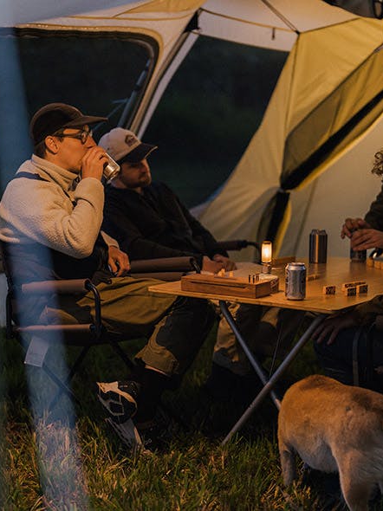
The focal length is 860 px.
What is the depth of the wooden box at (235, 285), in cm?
297.3
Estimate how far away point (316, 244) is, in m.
3.865
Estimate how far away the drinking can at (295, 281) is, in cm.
285.9
